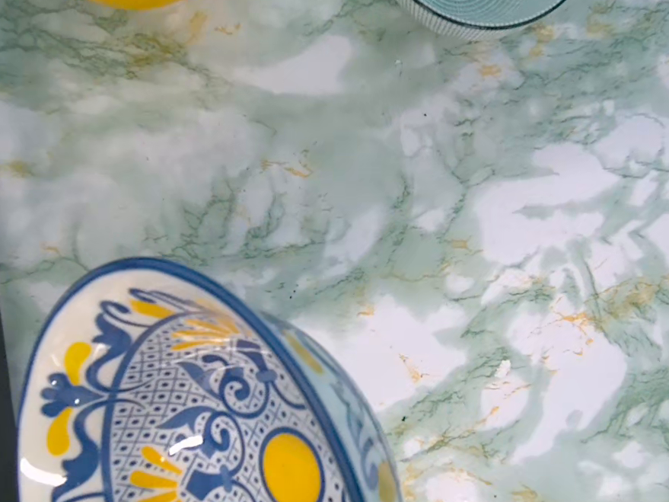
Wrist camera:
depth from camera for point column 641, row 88 It's roughly 30.3 cm from the lens.
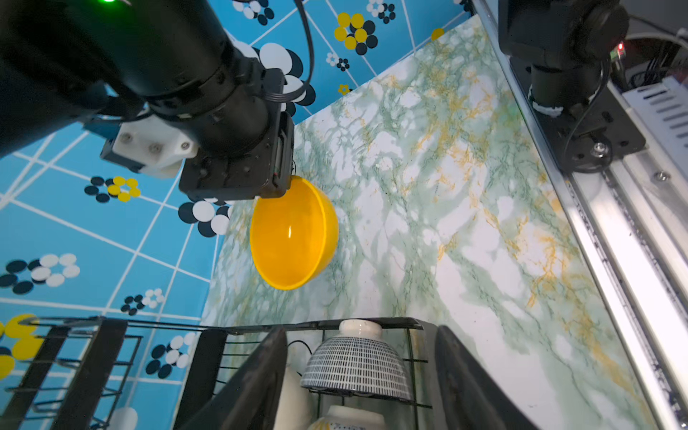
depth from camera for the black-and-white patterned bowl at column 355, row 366 It's roughly 20.8 cm from the lens.
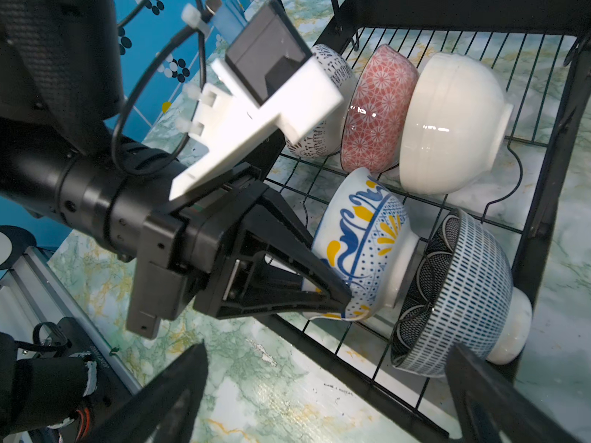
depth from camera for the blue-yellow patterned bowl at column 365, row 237 It's roughly 15.1 cm from the lens.
